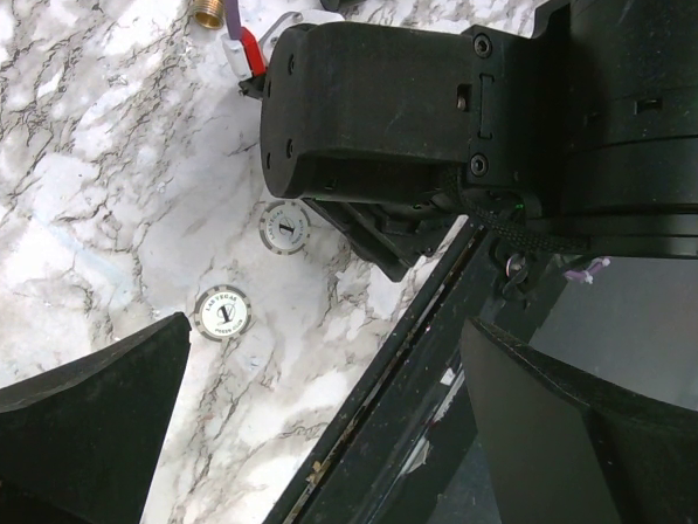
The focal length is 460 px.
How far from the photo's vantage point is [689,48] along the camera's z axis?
0.368ft

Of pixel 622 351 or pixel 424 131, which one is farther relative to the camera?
pixel 622 351

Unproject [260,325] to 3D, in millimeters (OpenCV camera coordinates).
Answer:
(-66, 47, 338)

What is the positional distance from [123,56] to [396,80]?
0.746 ft

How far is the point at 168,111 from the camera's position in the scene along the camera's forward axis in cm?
29.9

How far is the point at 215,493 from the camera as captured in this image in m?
0.330

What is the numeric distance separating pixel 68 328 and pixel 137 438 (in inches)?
8.05

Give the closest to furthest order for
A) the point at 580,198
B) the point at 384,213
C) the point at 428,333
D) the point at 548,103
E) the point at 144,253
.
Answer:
the point at 580,198 < the point at 548,103 < the point at 384,213 < the point at 144,253 < the point at 428,333

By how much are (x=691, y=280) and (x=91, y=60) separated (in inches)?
29.27

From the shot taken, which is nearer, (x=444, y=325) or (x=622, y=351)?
(x=444, y=325)

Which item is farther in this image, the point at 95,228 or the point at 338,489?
the point at 338,489

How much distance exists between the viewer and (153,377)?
123mm

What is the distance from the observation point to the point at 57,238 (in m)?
0.272

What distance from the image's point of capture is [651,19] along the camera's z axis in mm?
117

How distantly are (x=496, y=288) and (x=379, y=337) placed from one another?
14.2 centimetres

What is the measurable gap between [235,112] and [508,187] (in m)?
0.227

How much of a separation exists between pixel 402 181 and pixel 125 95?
213 mm

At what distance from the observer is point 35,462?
7.5 centimetres

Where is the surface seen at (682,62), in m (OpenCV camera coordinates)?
(0.082, -0.049, 0.113)

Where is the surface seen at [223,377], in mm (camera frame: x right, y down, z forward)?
(-90, 83, 328)

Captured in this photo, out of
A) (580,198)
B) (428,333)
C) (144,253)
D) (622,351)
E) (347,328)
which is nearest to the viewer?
(580,198)

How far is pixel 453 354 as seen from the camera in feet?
1.431

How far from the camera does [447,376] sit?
17.09 inches
